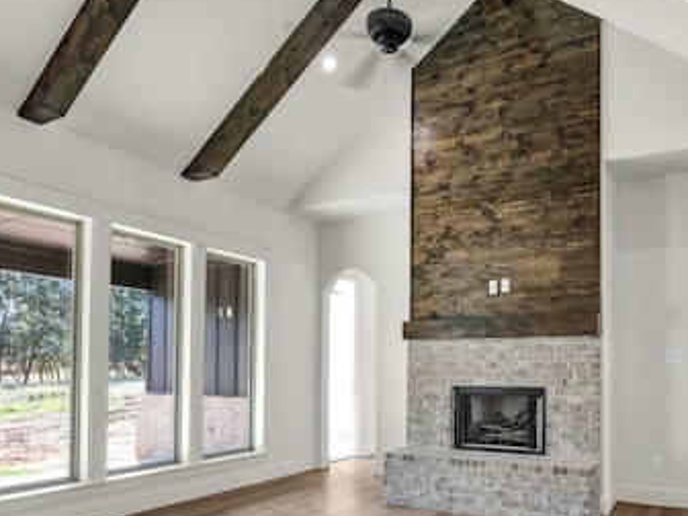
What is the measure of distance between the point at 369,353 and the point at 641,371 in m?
4.03

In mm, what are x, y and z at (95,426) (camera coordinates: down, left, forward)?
(1395, 1975, 5103)

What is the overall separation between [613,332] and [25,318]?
15.9 feet

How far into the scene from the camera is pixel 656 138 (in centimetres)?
485

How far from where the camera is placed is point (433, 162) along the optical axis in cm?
600

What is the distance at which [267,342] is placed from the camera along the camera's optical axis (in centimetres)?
672

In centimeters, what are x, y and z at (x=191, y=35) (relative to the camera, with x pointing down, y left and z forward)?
(-163, 110, 511)

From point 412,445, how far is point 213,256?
276cm

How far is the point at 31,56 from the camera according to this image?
4642mm

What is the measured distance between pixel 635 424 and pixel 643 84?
296 cm

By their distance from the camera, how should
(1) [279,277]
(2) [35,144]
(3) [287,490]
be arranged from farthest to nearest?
1. (1) [279,277]
2. (3) [287,490]
3. (2) [35,144]

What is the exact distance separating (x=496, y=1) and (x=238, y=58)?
7.71ft

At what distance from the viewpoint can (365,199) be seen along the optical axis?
672 cm

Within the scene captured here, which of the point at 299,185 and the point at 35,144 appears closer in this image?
the point at 35,144

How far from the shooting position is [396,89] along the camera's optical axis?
6560 millimetres

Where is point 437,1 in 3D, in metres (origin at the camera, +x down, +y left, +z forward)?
(-2.32, -0.90, 5.91)

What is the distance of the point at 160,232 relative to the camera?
5844 millimetres

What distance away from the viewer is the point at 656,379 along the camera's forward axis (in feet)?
16.5

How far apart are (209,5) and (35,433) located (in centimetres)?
347

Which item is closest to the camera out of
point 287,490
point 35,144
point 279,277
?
point 35,144

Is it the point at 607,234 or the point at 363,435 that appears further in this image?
the point at 363,435

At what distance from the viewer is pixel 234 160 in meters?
6.31

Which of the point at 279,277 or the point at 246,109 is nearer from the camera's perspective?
the point at 246,109
